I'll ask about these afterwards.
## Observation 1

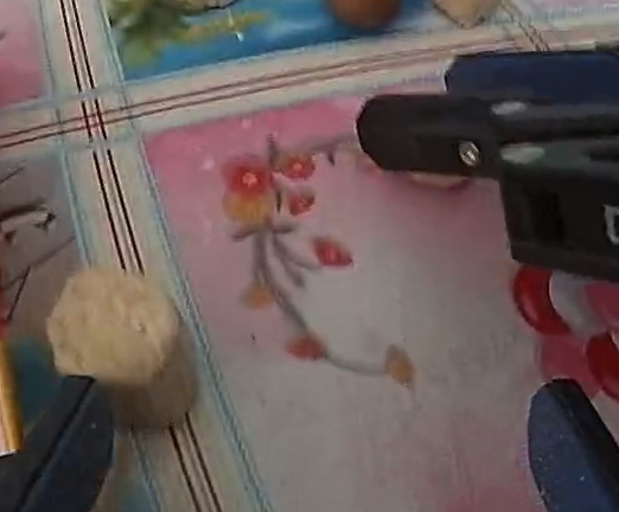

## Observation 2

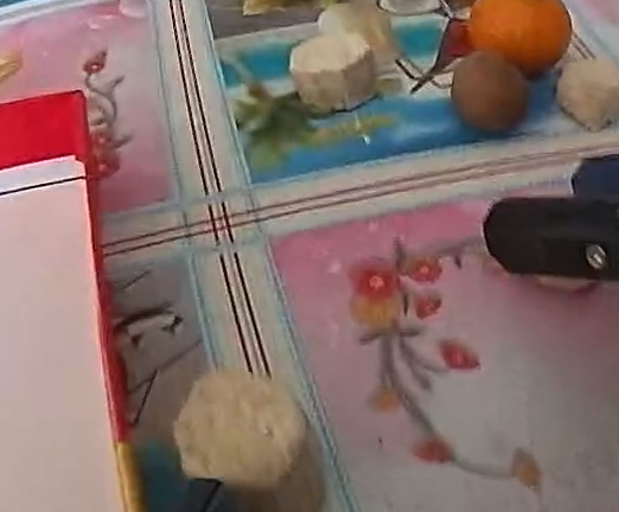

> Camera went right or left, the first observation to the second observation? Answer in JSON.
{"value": "left"}
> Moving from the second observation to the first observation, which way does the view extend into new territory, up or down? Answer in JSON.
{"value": "down"}
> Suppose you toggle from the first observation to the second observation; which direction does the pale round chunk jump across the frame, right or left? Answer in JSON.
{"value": "right"}
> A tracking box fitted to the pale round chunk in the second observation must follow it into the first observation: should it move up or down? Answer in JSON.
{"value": "up"}
